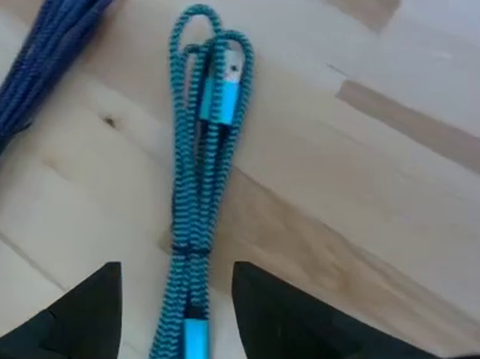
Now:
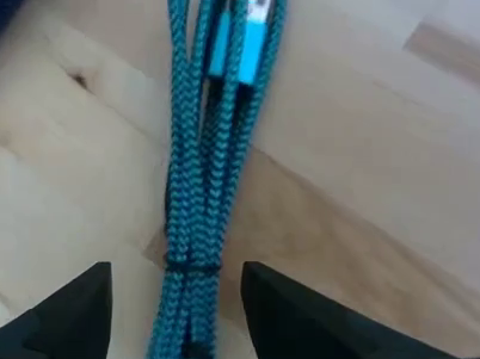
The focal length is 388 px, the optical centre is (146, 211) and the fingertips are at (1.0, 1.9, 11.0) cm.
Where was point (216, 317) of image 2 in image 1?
[207, 286]
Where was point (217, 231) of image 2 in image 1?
[208, 226]
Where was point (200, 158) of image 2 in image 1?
[194, 176]
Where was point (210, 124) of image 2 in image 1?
[201, 152]
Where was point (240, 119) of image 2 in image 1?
[222, 149]
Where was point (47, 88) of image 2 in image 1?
[85, 128]
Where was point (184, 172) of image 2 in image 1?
[183, 185]
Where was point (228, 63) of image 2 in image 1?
[212, 111]
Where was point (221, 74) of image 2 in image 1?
[208, 119]
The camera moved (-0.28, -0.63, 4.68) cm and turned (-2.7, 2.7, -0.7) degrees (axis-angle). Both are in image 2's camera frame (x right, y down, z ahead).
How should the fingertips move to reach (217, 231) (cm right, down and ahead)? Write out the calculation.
Same point in image 1: (208, 226)
Lens distortion: small
Corrected for the turn = (208, 226) rotated by (2.7, -2.7, 0.7) degrees = (189, 208)
Shift in x = 189 - 217 = -28 px
Pixels from centre = 189 - 146 = 43 px
Depth = (focal length · move right - pixels from centre · move ahead) / shift = (388 · (-0.28) - 43 · 4.68) / (-28) = (-108.64 - 201.24) / (-28) = -309.88 / (-28) = 11.1 cm
Right of the camera = (x - centre x) · depth / focal length = (217 - 146) · 11.1 / 388 = 2.0 cm
Down from the camera = (y - centre y) · depth / focal length = (231 - 211) · 11.1 / 388 = 0.6 cm
From the fingertips = (right, down, depth) - fingertips = (2.0, 0.6, 11.1) - (1.0, 1.9, 11.0) = (1.0, -1.3, 0.1) cm
Between the fingers? maybe
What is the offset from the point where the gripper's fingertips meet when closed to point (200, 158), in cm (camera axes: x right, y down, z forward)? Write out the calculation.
Same point in image 1: (194, 176)
Lens distortion: small
Corrected for the turn = (194, 176) rotated by (2.7, -2.7, 0.7) degrees = (176, 158)
Shift in x = 176 - 200 = -24 px
Pixels from centre = 176 - 146 = 30 px
Depth = (focal length · move right - pixels from centre · move ahead) / shift = (388 · (-0.28) - 30 · 4.68) / (-24) = (-108.64 - 140.4) / (-24) = -249.04 / (-24) = 10.4 cm
Right of the camera = (x - centre x) · depth / focal length = (200 - 146) · 10.4 / 388 = 1.4 cm
Down from the camera = (y - centre y) · depth / focal length = (158 - 211) · 10.4 / 388 = -1.4 cm
From the fingertips = (right, down, depth) - fingertips = (1.4, -1.4, 10.4) - (1.0, 1.9, 11.0) = (0.4, -3.3, -0.6) cm
Between the fingers? no
